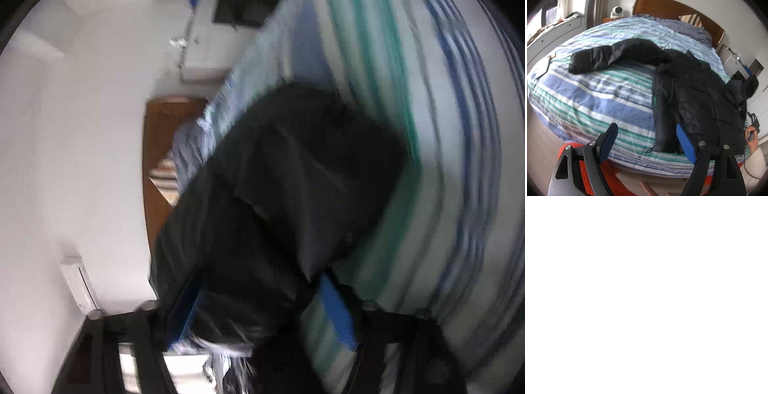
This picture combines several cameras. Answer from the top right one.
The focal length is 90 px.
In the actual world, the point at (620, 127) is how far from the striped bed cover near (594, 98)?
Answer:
109 mm
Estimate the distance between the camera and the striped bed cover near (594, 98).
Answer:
221 mm
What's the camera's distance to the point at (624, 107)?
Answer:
229 mm
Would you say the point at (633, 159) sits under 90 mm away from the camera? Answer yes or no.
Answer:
no
